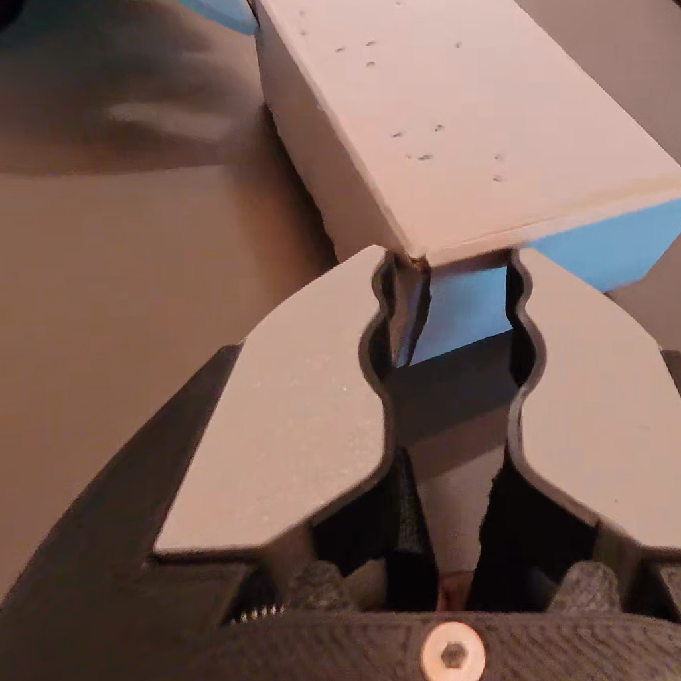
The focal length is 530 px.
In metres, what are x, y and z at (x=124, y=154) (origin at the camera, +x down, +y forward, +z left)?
(-0.076, 0.232, 0.083)

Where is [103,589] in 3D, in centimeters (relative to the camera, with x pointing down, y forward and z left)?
(2.7, 6.8, 2.4)

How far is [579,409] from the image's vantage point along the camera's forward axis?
7.8 cm

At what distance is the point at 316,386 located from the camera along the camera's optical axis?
0.294 ft

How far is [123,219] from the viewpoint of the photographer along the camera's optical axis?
218 millimetres

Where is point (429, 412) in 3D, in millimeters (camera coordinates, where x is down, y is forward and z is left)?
(24, 184, -32)

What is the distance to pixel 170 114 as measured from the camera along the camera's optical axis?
9.55 inches

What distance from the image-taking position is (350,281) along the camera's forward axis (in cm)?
11.3

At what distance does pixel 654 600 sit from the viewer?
2.30 inches

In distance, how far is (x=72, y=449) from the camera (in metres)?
0.181

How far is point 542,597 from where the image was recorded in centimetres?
15.8

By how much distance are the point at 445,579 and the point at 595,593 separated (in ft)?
0.375

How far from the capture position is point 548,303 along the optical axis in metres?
0.099
